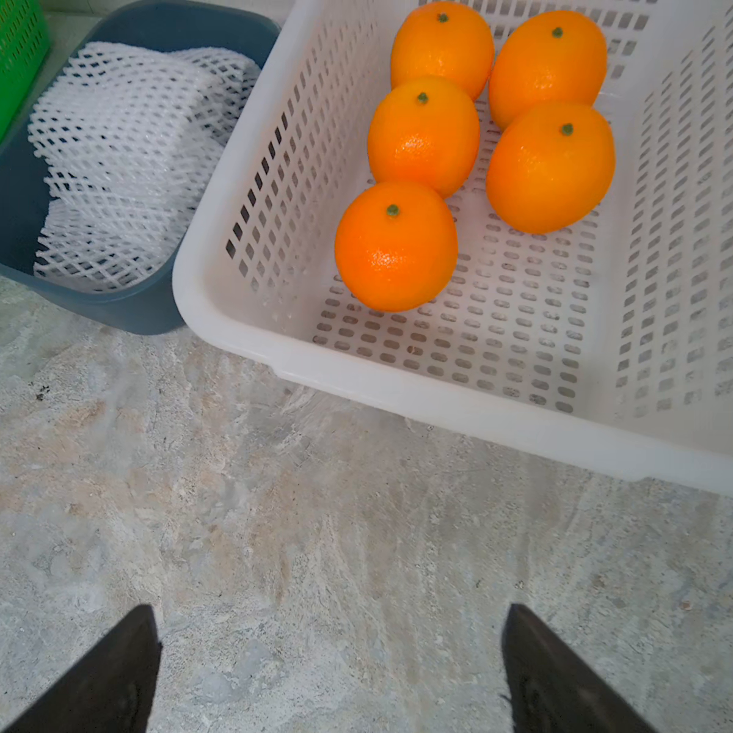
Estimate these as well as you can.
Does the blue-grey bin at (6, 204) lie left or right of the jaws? left
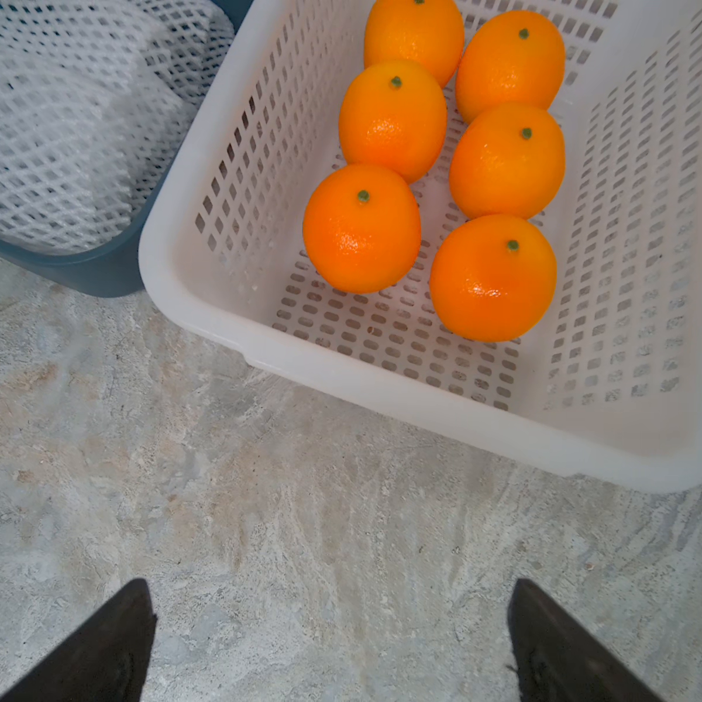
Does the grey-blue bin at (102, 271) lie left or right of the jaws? left
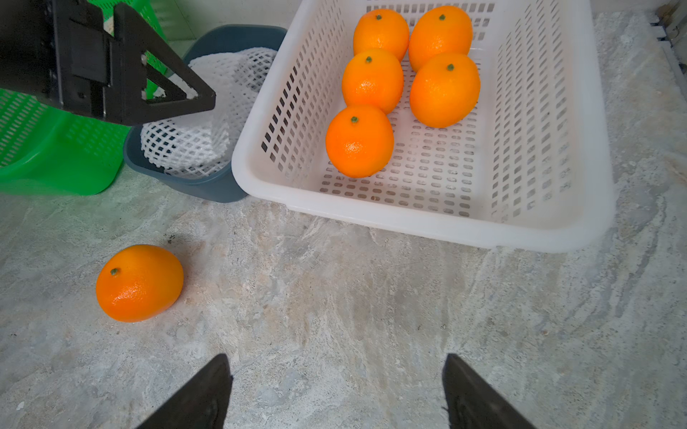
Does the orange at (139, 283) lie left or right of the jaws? left
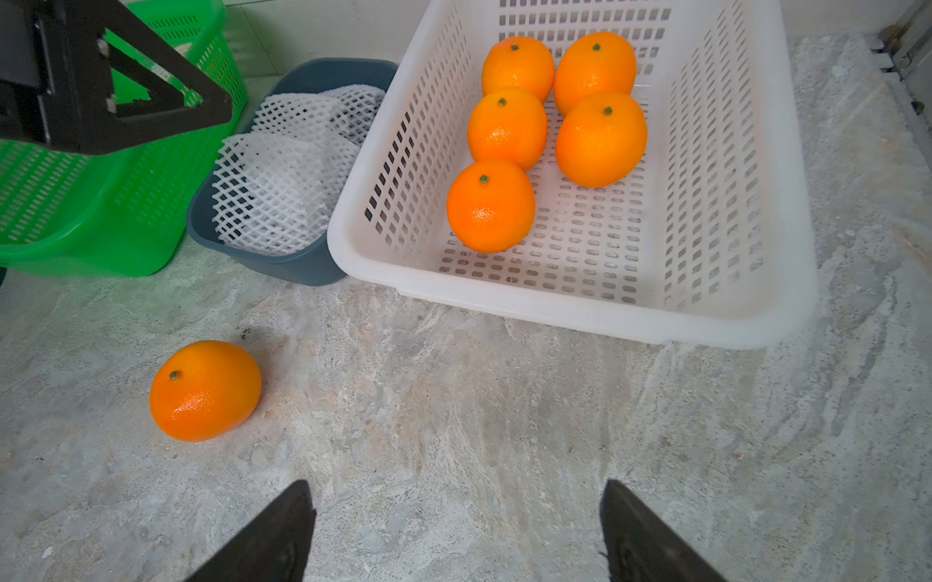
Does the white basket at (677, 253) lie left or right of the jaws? right
